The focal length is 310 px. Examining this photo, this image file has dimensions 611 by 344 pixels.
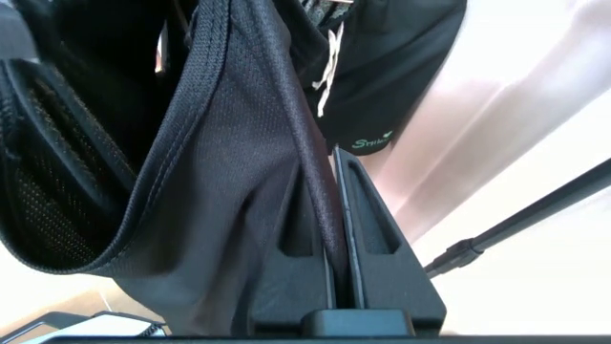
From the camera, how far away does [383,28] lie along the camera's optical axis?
0.445 metres

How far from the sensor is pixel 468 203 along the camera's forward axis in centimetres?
65.2

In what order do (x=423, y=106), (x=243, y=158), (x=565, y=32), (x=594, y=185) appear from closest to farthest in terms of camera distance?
1. (x=243, y=158)
2. (x=594, y=185)
3. (x=565, y=32)
4. (x=423, y=106)

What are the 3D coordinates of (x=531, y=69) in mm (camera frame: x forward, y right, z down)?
(476, 354, -161)

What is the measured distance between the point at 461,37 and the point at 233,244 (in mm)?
485

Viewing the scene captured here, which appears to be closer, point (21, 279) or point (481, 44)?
point (481, 44)

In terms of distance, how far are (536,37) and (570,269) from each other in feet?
1.378

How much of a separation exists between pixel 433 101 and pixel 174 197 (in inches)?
21.67

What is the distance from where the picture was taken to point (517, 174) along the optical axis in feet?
1.756

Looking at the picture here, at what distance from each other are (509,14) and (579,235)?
15.74 inches

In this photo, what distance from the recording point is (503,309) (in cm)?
71.7

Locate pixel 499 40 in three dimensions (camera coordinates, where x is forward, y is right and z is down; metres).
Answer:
(0.462, 0.295, -0.200)

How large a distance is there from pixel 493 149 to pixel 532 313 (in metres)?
0.386

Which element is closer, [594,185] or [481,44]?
[594,185]

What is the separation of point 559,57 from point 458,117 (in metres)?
0.179

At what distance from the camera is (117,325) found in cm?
71.7

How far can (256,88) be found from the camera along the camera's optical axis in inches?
4.41

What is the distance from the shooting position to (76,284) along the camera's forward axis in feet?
3.046

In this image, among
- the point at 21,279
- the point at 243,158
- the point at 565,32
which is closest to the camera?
the point at 243,158

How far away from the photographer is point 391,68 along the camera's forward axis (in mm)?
495

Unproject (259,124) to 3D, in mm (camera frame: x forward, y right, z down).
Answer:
(120, -18, -19)

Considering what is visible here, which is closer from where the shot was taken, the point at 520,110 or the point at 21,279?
the point at 520,110

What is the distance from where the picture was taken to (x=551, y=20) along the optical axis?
0.422 metres
